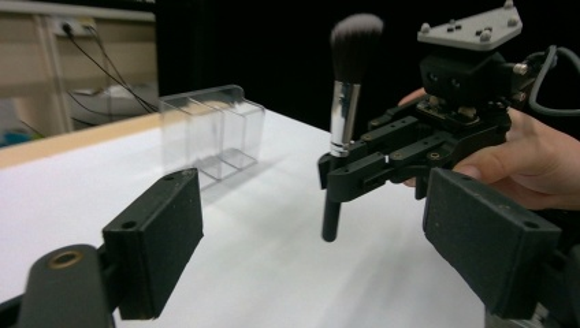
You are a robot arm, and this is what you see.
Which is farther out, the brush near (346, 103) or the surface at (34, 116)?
The surface at (34, 116)

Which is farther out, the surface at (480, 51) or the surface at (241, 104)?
The surface at (241, 104)

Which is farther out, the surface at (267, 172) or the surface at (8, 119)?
The surface at (8, 119)

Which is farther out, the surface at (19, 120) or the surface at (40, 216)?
The surface at (19, 120)

